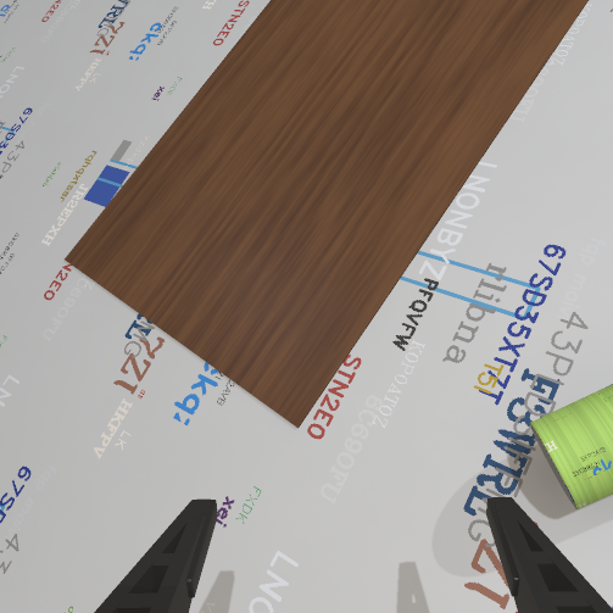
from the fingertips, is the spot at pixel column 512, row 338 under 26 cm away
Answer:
yes
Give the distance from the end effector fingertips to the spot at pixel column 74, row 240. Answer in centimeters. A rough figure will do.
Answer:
I estimate 31 cm.
